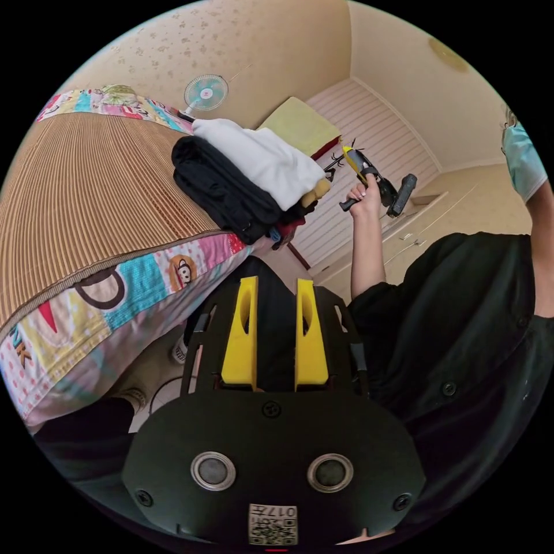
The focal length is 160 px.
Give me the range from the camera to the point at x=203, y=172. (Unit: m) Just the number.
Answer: 0.387
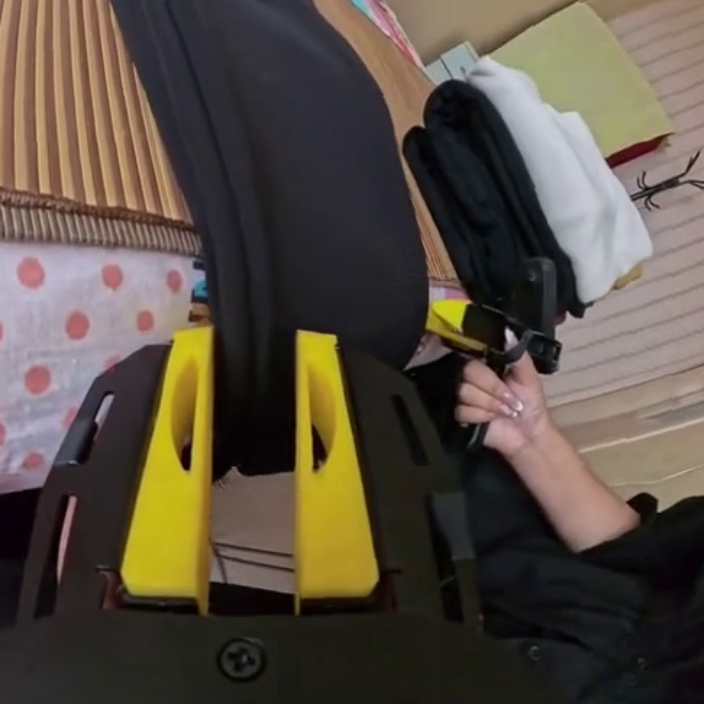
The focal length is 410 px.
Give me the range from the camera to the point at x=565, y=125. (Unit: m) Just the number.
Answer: 0.639
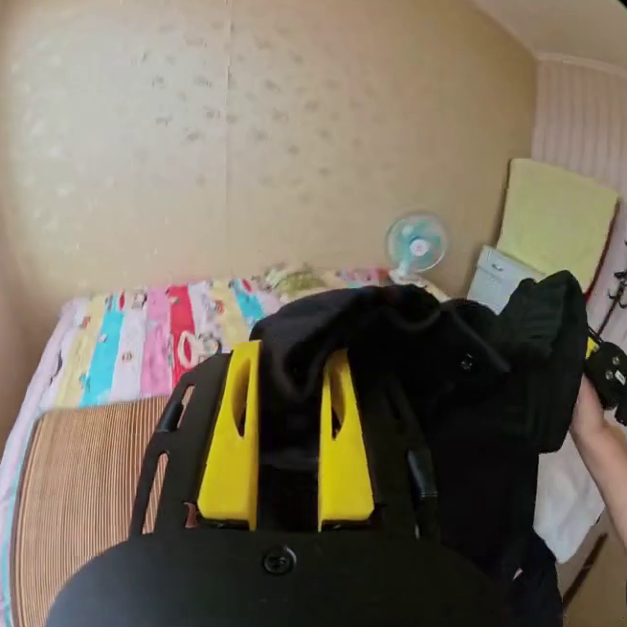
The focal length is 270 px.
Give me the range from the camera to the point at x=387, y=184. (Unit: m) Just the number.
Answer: 1.622
